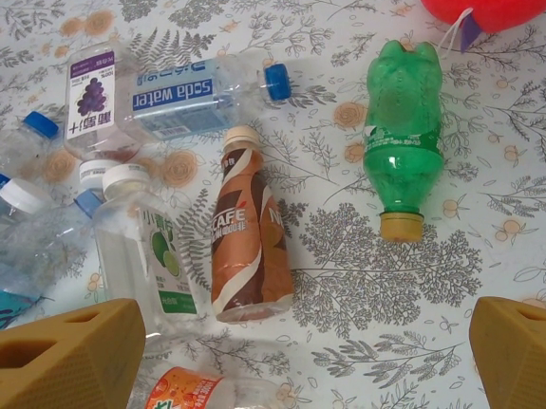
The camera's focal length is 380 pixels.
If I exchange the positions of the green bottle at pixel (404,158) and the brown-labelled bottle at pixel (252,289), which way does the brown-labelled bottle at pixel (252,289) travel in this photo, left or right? right
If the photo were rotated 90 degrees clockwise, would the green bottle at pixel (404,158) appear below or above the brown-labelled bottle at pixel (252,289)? below
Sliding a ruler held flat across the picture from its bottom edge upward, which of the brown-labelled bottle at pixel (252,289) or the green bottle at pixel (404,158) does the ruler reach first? the brown-labelled bottle
